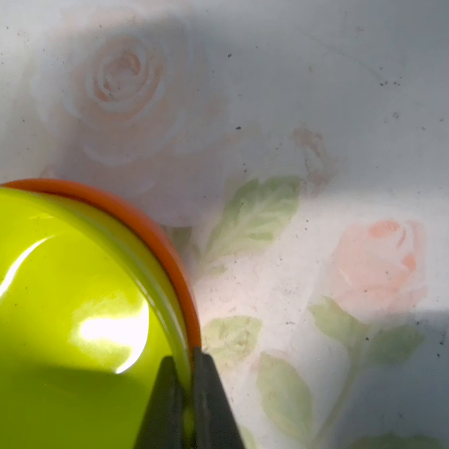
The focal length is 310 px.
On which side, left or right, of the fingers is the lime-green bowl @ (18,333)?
It's left for the lime-green bowl @ (18,333).
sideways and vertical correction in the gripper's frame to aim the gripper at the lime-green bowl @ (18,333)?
It's 70 mm left and 24 mm down in the gripper's frame.
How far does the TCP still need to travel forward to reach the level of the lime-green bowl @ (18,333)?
About 31 mm along the axis.
